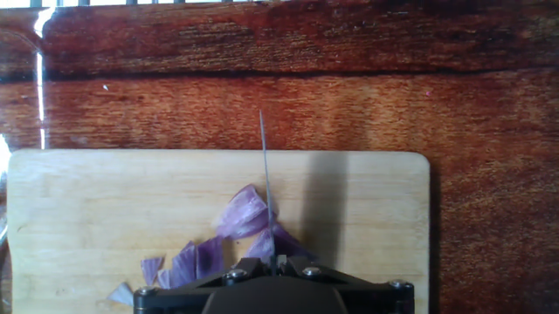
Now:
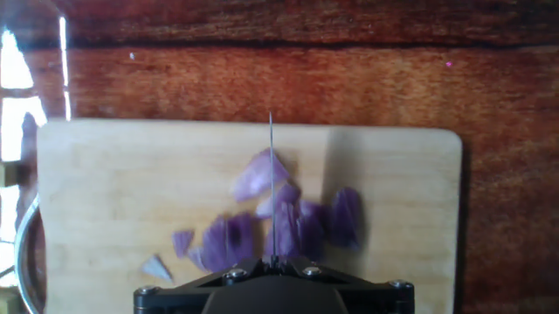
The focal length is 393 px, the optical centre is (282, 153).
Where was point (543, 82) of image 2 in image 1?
[505, 105]
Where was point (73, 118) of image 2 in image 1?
[47, 149]
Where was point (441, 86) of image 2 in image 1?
[408, 111]
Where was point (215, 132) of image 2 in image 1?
[187, 159]
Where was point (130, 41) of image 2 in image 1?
[104, 73]
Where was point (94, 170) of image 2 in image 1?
[65, 200]
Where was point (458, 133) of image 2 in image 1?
[427, 156]
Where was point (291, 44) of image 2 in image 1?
[261, 73]
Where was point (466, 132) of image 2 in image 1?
[434, 154]
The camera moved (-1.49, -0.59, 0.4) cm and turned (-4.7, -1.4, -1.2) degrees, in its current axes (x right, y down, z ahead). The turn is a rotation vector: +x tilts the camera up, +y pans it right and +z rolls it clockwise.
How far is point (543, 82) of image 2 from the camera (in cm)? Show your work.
Same point in image 1: (505, 105)
Lens distortion: small
With the camera's turn undone = (505, 105) rotated by (4.7, 1.4, 1.2) degrees = (522, 76)
Parallax in x = 522 - 543 = -21 px
Pixels from centre = 522 - 282 = 240 px
Depth = (focal length * move right - pixels from centre * move ahead) / parallax = (393 * (-1.49) - 240 * 0.4) / (-21) = (-585.57 - 96) / (-21) = -681.57 / (-21) = 32.5 cm
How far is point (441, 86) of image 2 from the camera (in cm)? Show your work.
Same point in image 1: (408, 111)
Lens distortion: small
With the camera's turn undone = (408, 111) rotated by (4.7, 1.4, 1.2) degrees = (421, 80)
Parallax in x = 421 - 441 = -20 px
Pixels from centre = 421 - 282 = 139 px
Depth = (focal length * move right - pixels from centre * move ahead) / parallax = (393 * (-1.49) - 139 * 0.4) / (-20) = (-585.57 - 55.6) / (-20) = -641.17 / (-20) = 32.1 cm
